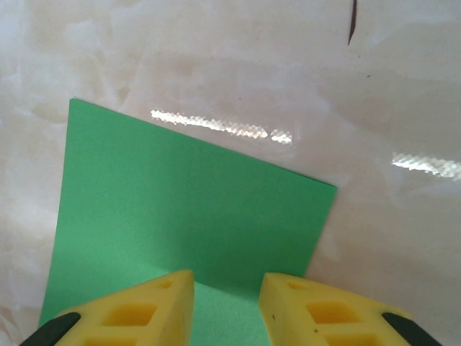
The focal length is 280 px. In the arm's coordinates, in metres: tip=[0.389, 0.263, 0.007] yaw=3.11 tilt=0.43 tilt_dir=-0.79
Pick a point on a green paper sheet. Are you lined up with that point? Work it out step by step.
Green paper sheet: pixel (159, 201)
Spot straight below the gripper: (234, 280)
Gap right in the picture ≈ -0.027 m
Gap up in the picture ≈ 0.025 m
Picture right, in the arm's axes = (cos(yaw), sin(yaw)) = (cos(3.11), sin(3.11)) = (-1.000, 0.032)
Picture up, in the arm's axes = (-sin(yaw), cos(yaw)) = (-0.032, -1.000)
Move = gap right · picture right + gap up · picture up = -0.027 · (-1.000, 0.032) + 0.025 · (-0.032, -1.000) = (0.026, -0.026) m
Goal = tip + move = (0.389, 0.263) + (0.026, -0.026) = (0.415, 0.237) m
Length of the move = √(0.026² + (-0.026)²) = 0.037 m
Lined up (within 0.02 m)? 0.037 ≥ 0.02, so no
